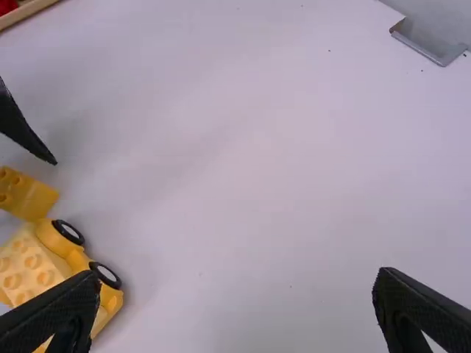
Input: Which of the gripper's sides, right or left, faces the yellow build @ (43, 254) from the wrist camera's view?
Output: left
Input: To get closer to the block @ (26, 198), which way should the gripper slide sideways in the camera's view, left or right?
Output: left
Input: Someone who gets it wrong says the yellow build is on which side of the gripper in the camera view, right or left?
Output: right
